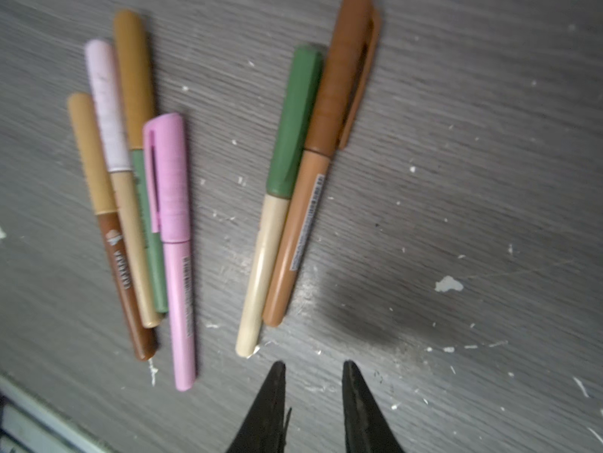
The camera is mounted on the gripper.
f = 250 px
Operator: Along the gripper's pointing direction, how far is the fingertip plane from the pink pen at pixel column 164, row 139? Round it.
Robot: 6cm
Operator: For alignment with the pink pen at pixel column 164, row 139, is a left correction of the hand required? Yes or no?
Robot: Yes
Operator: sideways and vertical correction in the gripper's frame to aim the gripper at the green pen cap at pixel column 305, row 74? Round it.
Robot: 1cm left / 9cm up
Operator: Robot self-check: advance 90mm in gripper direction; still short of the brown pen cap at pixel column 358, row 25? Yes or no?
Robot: No
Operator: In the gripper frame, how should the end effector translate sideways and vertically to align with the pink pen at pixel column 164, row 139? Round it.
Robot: 7cm left / 7cm up
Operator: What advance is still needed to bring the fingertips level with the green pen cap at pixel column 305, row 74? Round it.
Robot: 5cm
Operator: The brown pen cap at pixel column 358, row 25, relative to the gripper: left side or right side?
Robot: Right
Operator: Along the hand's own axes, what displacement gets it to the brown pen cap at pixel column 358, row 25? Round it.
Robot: 1cm right / 11cm up / 5cm forward
